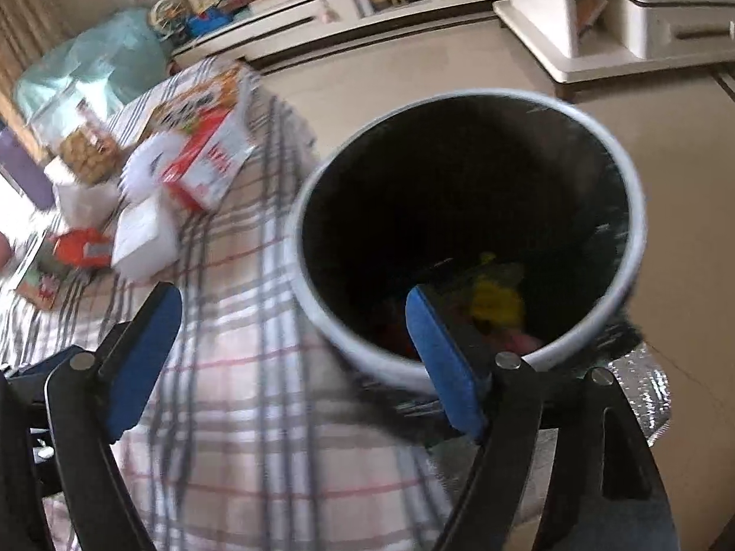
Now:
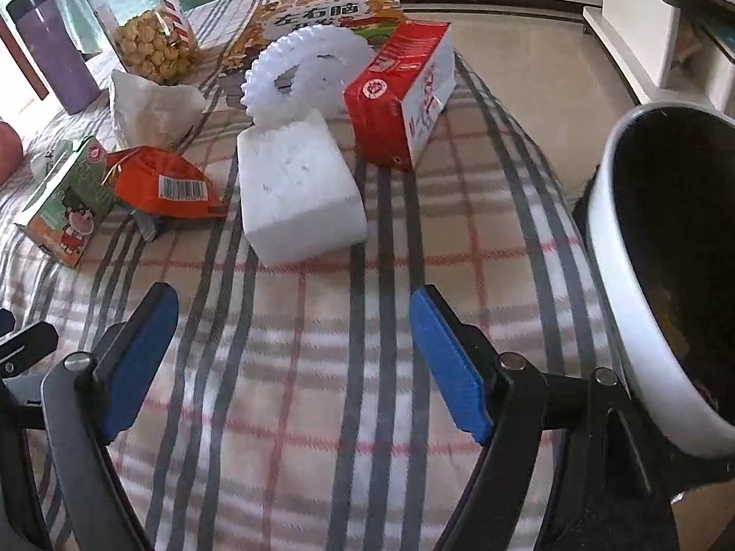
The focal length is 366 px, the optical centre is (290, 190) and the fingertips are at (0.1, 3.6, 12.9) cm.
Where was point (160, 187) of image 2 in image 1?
[84, 252]
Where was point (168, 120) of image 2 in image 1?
[92, 210]
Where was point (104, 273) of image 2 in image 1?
[65, 308]
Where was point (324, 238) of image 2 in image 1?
[152, 262]
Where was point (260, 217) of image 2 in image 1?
[119, 256]
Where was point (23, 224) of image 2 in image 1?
[14, 288]
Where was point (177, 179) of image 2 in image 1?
[94, 244]
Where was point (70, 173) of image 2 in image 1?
[39, 251]
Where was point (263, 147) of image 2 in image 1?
[129, 217]
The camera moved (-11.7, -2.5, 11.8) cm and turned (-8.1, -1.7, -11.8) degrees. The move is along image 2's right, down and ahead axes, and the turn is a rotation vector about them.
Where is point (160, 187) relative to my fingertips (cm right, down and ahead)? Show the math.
Match in image 1: (84, 252)
Lens distortion: too large to triangulate
Depth ≈ 19.0 cm
Right of the camera ≈ -7.1 cm
Down from the camera ≈ -0.1 cm
Offset = (right, down, depth) − fingertips = (-7.1, -0.1, 19.0) − (0.1, 3.6, 12.9) = (-7.2, -3.7, 6.1) cm
Would the fingertips close on that exact spot? no
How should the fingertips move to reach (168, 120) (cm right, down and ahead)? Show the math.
Match in image 1: (92, 210)
Lens distortion: too large to triangulate
Depth ≈ 25.5 cm
Right of the camera ≈ -9.0 cm
Down from the camera ≈ -5.1 cm
Offset = (right, down, depth) − fingertips = (-9.0, -5.1, 25.5) − (0.1, 3.6, 12.9) = (-9.1, -8.7, 12.6) cm
Would the fingertips close on that exact spot? no
